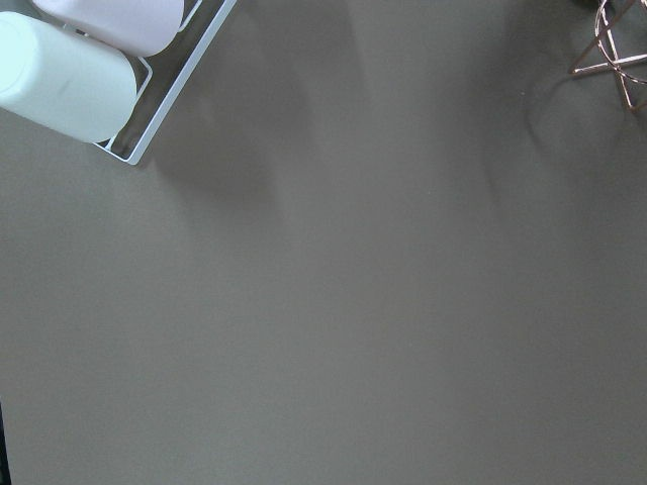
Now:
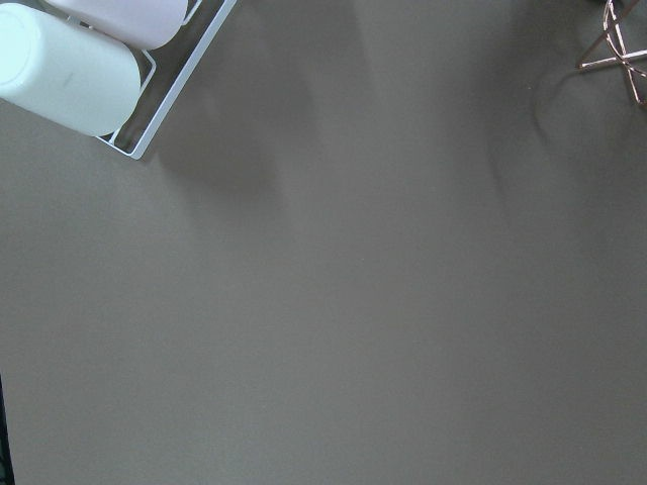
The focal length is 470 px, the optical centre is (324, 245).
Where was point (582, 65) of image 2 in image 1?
[575, 70]
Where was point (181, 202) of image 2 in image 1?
[177, 208]
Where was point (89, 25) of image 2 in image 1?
[85, 33]
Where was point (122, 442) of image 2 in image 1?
[119, 447]
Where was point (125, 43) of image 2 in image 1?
[121, 51]
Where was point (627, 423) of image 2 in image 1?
[622, 427]
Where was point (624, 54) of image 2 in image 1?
[616, 59]
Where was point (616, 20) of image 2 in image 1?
[608, 26]
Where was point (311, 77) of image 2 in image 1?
[307, 83]
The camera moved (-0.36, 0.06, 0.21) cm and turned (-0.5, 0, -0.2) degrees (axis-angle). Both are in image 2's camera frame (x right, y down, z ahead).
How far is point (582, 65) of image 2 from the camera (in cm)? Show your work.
In image 1: (575, 70)
Lens distortion: small
Corrected for the turn = (575, 70) rotated by (0.5, 0, 0.2) degrees = (576, 66)
Disparity in x = 576 - 582 = -6 px, too small to triangulate
Depth by eye ≈ 39.7 cm
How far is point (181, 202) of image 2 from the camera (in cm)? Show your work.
In image 1: (177, 208)
Lens distortion: small
Corrected for the turn = (177, 208) rotated by (0.5, 0, 0.2) degrees = (177, 203)
Disparity in x = 177 - 181 = -4 px, too small to triangulate
Depth by eye ≈ 42.8 cm
